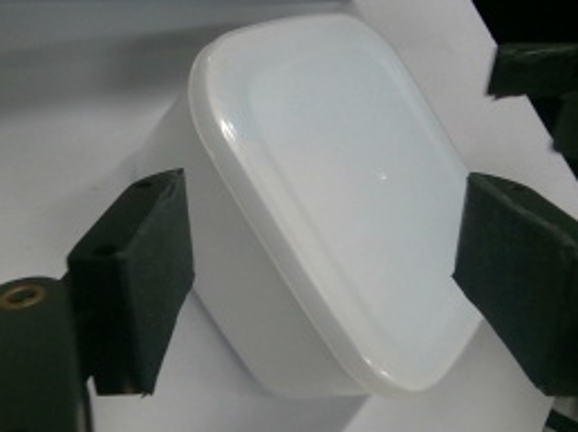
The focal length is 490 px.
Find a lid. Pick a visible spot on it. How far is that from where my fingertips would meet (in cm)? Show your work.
Where the fingertips would meet: at (315, 198), depth ≈ 10.8 cm
Lid: at (328, 146), depth ≈ 15.5 cm
Ahead = object depth − fingertip depth = 15.5 − 10.8 = 4.7 cm
Right of the fingertips ≈ 0.6 cm
Down from the fingertips ≈ -1.9 cm
Straight-line distance = √(ahead² + right² + down²) = √(4.7² + 0.6² + (-1.9)²) = 5.1 cm
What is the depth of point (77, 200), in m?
0.165
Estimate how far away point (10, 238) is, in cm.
14.7
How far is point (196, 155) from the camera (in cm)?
14.1
